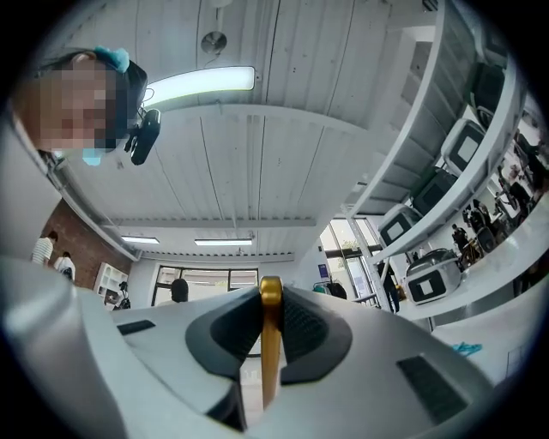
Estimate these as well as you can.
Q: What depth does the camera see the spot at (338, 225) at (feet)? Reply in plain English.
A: About 16.8 feet.
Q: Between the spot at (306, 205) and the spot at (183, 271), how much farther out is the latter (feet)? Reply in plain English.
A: My estimate is 3.6 feet.
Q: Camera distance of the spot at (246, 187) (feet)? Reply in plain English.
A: Estimated at 6.2 feet.
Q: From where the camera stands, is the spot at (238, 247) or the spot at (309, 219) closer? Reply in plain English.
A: Looks like the spot at (309, 219).
